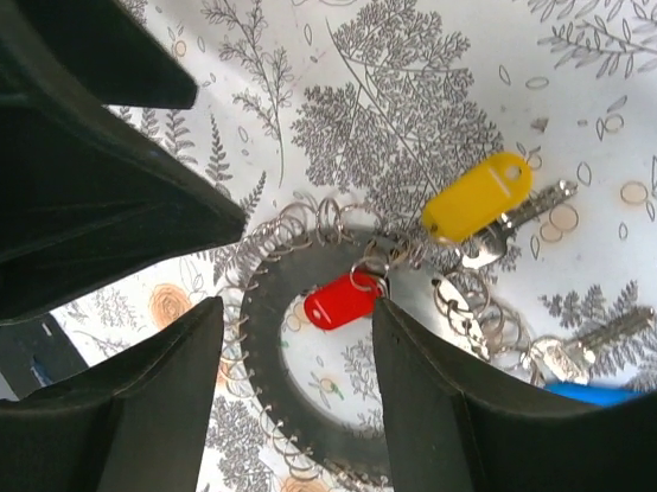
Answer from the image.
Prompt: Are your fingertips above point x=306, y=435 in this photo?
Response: Yes

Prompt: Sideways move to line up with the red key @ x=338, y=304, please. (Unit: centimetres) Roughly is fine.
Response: 2 centimetres right

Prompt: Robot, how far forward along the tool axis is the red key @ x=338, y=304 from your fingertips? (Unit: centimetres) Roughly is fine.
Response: 5 centimetres

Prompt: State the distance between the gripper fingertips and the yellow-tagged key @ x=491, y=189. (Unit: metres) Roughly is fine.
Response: 0.10 metres

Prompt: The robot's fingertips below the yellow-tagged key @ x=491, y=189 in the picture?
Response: Yes

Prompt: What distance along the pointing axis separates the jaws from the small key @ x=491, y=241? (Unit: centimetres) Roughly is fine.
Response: 5 centimetres

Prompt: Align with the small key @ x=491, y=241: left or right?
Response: Right

